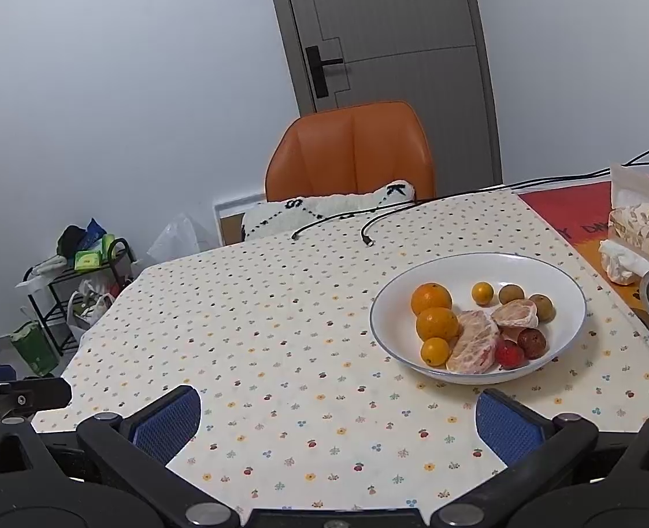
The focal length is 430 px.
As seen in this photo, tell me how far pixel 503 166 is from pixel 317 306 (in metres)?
1.71

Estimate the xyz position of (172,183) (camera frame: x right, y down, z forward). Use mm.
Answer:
(-731, -394, 1969)

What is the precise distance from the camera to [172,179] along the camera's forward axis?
196.2cm

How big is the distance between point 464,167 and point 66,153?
198.8 centimetres

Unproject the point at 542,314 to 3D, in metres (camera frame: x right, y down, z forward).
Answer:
(0.208, 0.046, 0.373)

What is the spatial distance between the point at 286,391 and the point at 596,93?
119.0 centimetres

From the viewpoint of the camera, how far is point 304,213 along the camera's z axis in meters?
1.11

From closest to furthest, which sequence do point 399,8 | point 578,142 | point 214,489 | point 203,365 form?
point 214,489 → point 203,365 → point 578,142 → point 399,8

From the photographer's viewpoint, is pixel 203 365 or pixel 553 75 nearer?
pixel 203 365

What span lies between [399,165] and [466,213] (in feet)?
1.44

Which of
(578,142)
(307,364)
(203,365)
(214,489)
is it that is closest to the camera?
(214,489)

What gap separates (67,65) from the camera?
1.69m

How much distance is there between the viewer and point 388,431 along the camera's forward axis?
32.4cm

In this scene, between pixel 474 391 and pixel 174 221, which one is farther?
pixel 174 221

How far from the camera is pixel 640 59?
2.474 feet

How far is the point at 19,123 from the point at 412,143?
6.673 ft

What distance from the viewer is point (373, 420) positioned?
33.7 centimetres

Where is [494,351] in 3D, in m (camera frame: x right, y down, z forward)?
(0.146, 0.074, 0.344)

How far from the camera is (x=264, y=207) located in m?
1.17

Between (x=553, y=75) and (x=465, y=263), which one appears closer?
(x=465, y=263)

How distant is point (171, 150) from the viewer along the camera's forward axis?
1.91 meters

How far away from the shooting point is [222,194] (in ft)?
6.57

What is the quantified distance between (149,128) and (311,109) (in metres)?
0.77
